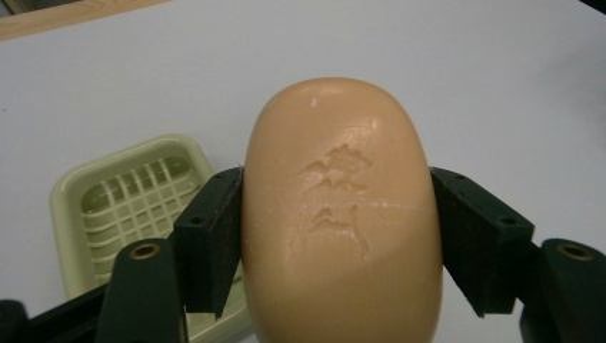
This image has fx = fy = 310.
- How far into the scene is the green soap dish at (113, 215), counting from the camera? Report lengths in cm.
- 18.1cm
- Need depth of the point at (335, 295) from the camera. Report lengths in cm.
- 6.9cm
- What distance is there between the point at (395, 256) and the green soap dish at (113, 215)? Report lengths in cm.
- 17.2cm
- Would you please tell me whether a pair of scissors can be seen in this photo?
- No, there are no scissors in view.
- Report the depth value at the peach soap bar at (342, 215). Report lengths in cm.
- 7.4cm
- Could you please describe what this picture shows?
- A black gripper holds a rounded, peach-coloured bar that looks like soap above a pale surface, with a light green plastic dish with a grid-like base to the left.
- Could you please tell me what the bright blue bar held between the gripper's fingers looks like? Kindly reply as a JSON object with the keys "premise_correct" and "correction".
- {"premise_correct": false, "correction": "The bar held between the gripper's fingers is peach-orange, not bright blue, and it has rounded ends and markings pressed into its surface."}
